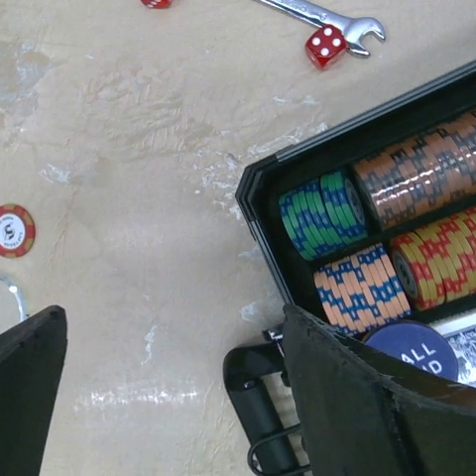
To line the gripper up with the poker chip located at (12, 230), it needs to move 12.1 centimeters to the left.
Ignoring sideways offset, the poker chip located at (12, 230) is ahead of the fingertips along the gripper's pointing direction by 14.2 centimeters.
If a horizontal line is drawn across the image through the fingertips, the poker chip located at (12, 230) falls above it.
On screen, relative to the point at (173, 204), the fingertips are lower.
